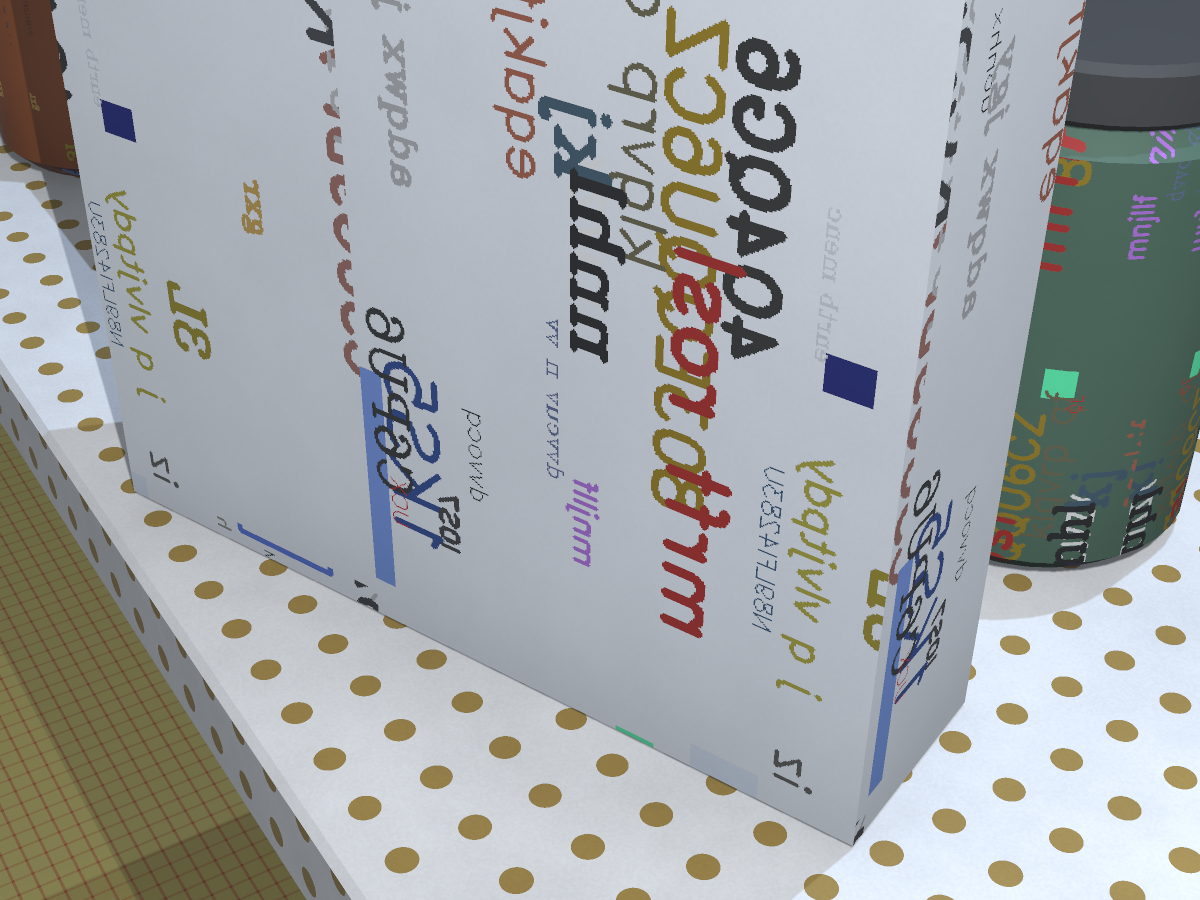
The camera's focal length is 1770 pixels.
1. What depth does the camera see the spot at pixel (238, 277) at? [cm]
approx. 39.8cm
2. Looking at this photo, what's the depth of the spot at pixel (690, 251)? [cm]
approx. 31.8cm
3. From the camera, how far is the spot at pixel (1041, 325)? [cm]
approx. 40.1cm
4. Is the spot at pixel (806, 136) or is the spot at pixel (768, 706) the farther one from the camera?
the spot at pixel (768, 706)
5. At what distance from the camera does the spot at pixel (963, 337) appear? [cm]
approx. 31.6cm
